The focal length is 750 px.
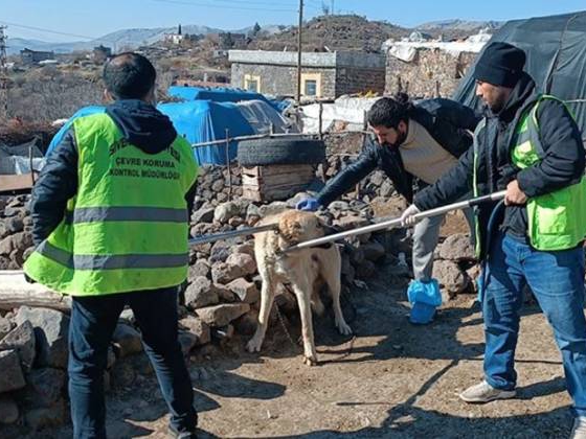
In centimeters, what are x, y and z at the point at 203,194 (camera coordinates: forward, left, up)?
(1349, 162, 44)

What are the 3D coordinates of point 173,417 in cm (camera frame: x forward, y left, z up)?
(382, 61, -101)

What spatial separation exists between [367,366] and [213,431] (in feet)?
4.51

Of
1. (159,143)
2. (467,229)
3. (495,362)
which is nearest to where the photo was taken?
(159,143)

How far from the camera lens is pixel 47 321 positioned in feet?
14.6

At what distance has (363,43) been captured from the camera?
250 ft

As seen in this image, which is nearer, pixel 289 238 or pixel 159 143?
pixel 159 143

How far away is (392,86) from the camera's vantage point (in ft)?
98.1

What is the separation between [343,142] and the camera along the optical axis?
1709 centimetres

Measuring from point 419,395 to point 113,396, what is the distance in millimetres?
1860

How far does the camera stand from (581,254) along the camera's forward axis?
145 inches

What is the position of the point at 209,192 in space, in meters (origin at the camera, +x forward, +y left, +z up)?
(13.52, 1.51, 0.48)

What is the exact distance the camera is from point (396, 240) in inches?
302

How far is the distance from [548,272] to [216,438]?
196 centimetres

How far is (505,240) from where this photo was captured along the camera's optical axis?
392 cm

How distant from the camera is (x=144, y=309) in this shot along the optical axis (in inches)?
138

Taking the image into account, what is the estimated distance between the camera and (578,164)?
345 cm

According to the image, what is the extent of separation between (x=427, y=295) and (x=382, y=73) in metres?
30.9

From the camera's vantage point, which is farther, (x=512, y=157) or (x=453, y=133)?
(x=453, y=133)

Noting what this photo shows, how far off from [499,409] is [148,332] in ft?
6.72

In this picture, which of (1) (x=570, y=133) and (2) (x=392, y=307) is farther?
(2) (x=392, y=307)

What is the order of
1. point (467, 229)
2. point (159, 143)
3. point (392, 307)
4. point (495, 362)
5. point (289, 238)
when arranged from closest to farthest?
point (159, 143) → point (495, 362) → point (289, 238) → point (392, 307) → point (467, 229)

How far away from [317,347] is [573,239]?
7.96ft
